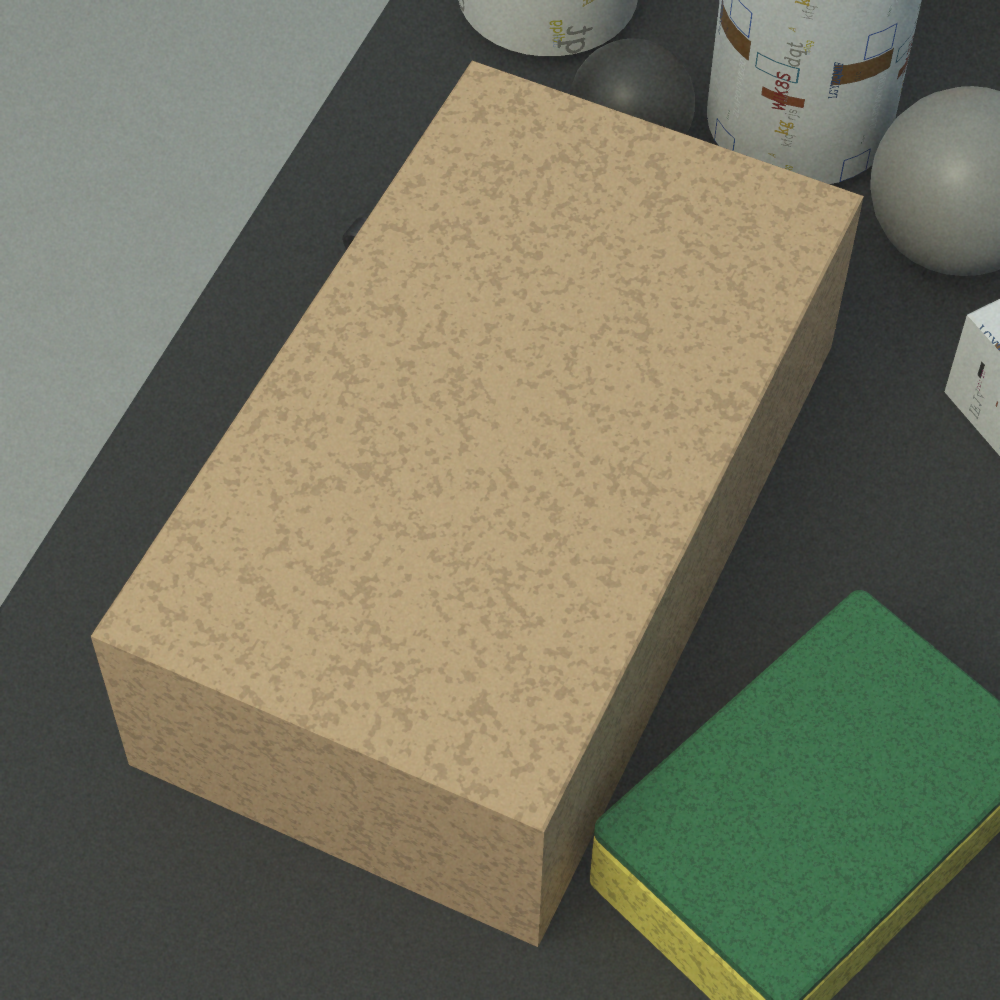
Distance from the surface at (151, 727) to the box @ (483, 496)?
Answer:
4.1 inches
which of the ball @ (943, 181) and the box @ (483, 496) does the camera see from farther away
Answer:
The ball
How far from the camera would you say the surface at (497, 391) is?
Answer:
22.5 inches
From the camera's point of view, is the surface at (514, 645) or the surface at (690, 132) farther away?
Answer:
The surface at (690, 132)
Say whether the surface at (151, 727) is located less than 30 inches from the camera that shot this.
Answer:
Yes
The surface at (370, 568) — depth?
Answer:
21.3 inches
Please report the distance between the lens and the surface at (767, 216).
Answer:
23.8 inches
